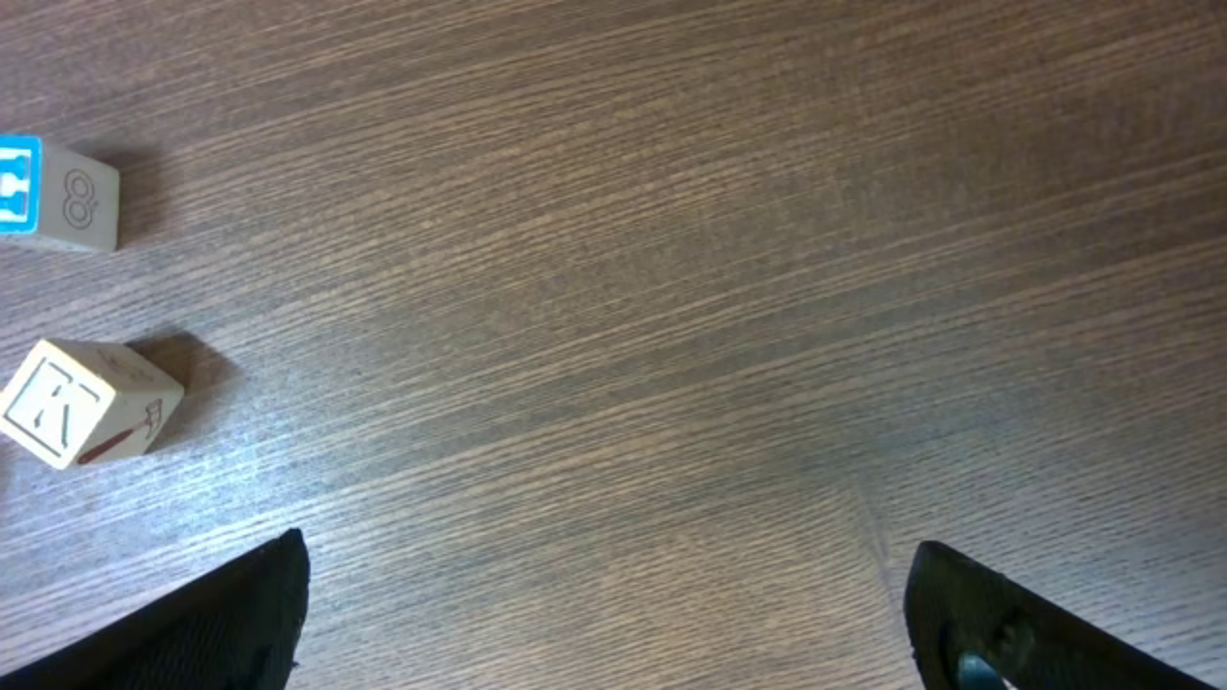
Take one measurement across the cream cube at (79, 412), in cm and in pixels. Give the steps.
Physical size ≈ 4.2 cm
Endpoints: (46, 460), (126, 347)
Size in pixels = sqrt((126 - 46)^2 + (460 - 347)^2) = 138 px
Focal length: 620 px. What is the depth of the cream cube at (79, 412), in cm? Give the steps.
Distance = focal length * physical size / size in pixels = 620 * 4.2 / 138 = 18.9 cm
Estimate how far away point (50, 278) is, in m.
0.219
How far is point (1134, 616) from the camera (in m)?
0.205
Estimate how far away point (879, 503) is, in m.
0.209
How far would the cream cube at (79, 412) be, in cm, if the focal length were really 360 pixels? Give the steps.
Distance = focal length * physical size / size in pixels = 360 * 4.2 / 138 = 11.0 cm
